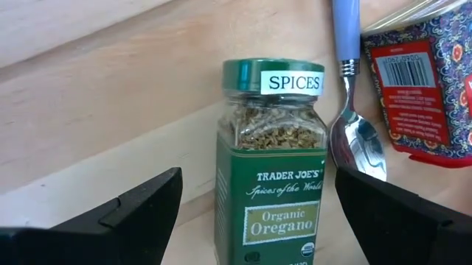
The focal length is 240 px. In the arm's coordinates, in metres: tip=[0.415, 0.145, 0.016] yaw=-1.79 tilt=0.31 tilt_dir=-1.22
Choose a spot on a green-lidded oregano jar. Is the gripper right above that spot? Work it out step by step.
Green-lidded oregano jar: at (272, 169)
Spot straight below the gripper: (260, 176)
Error right in the image ≈ -0.002 m
Error up in the image ≈ 0.010 m
Image right, in the arm's axes = (cos(yaw), sin(yaw)) = (cos(-1.79), sin(-1.79)) = (-0.217, -0.976)
Image up, in the arm's axes = (-sin(yaw), cos(yaw)) = (0.976, -0.217)
Move = error right * image right + error up * image up = -0.002 * (-0.217, -0.976) + 0.010 * (0.976, -0.217) = (0.010, 0.000) m
New position = tip + move = (0.415, 0.145) + (0.010, 0.000) = (0.425, 0.145) m
Length of the move = sqrt(0.010^2 + 0.000^2) = 0.010 m
Lined up (within 0.02 m)? 0.010 < 0.02, so yes
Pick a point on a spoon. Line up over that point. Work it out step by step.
Spoon: at (354, 140)
Spot straight below the gripper: (260, 176)
Error right in the image ≈ 0.061 m
Error up in the image ≈ 0.012 m
Image right, in the arm's axes = (cos(yaw), sin(yaw)) = (cos(-1.79), sin(-1.79)) = (-0.217, -0.976)
Image up, in the arm's axes = (-sin(yaw), cos(yaw)) = (0.976, -0.217)
Move = error right * image right + error up * image up = 0.061 * (-0.217, -0.976) + 0.012 * (0.976, -0.217) = (-0.002, -0.062) m
New position = tip + move = (0.415, 0.145) + (-0.002, -0.062) = (0.413, 0.083) m
Length of the move = sqrt((-0.002)^2 + (-0.062)^2) = 0.062 m
Lined up before moving (within 0.02 m)? 0.062 >= 0.02, so no
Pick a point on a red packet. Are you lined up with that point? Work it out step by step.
Red packet: at (420, 88)
Spot straight below the gripper: (260, 176)
Error right in the image ≈ 0.081 m
Error up in the image ≈ 0.040 m
Image right, in the arm's axes = (cos(yaw), sin(yaw)) = (cos(-1.79), sin(-1.79)) = (-0.217, -0.976)
Image up, in the arm's axes = (-sin(yaw), cos(yaw)) = (0.976, -0.217)
Move = error right * image right + error up * image up = 0.081 * (-0.217, -0.976) + 0.040 * (0.976, -0.217) = (0.021, -0.088) m
New position = tip + move = (0.415, 0.145) + (0.021, -0.088) = (0.436, 0.057) m
Length of the move = sqrt(0.021^2 + (-0.088)^2) = 0.090 m
Lined up (within 0.02 m)? 0.090 >= 0.02, so no
